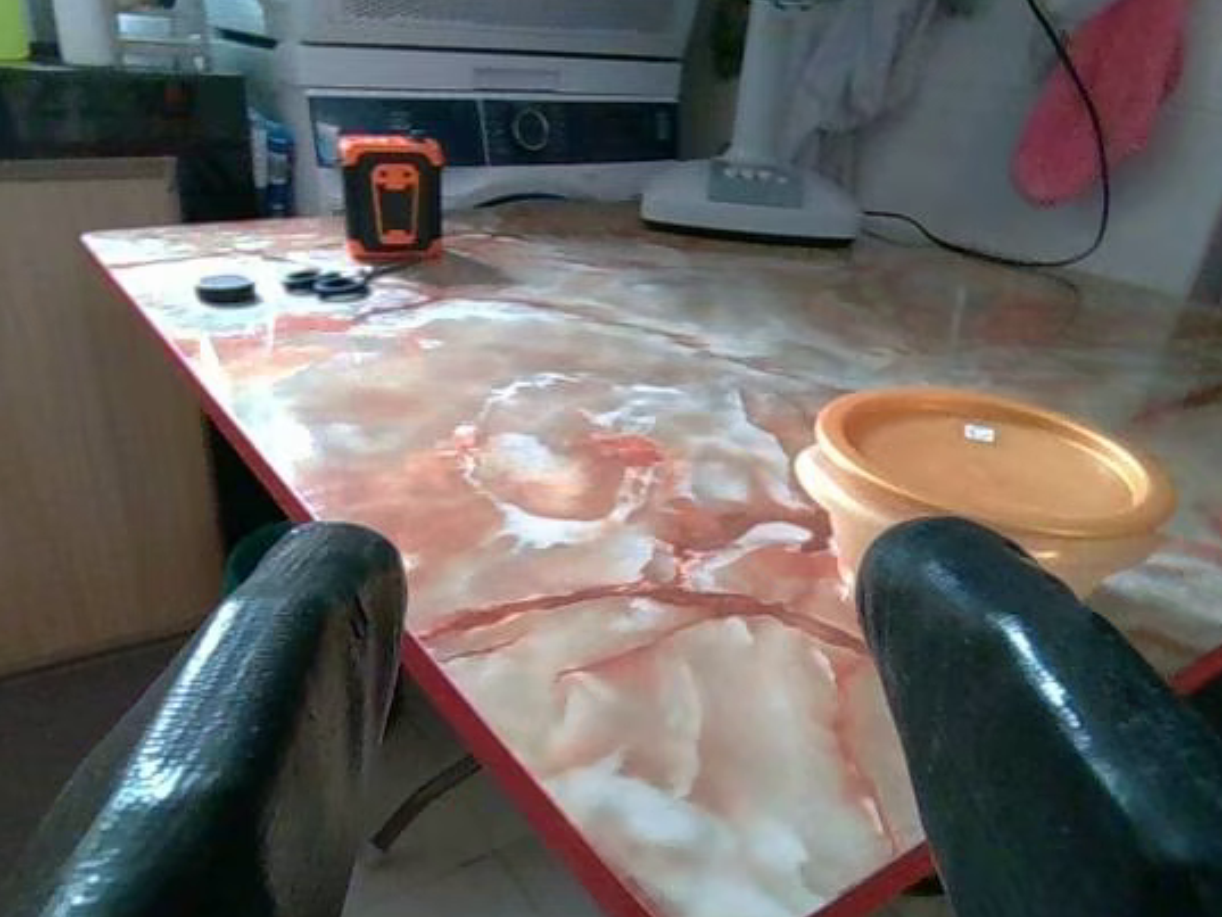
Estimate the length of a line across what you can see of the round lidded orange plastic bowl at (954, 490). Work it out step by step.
Physical size ~ 12.5 cm
Endpoints: (806, 489), (1172, 493)
Size in pixels = sqrt((1172 - 806)**2 + (493 - 489)**2) = 366 px
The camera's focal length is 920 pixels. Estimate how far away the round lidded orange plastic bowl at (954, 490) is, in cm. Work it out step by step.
Distance = focal length * physical size / size in pixels = 920 * 12.5 / 366 = 31.4 cm
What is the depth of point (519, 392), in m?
0.514
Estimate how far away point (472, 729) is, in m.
0.287
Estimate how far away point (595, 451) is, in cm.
45.0
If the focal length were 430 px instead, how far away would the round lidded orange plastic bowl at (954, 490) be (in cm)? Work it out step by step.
Distance = focal length * physical size / size in pixels = 430 * 12.5 / 366 = 14.7 cm
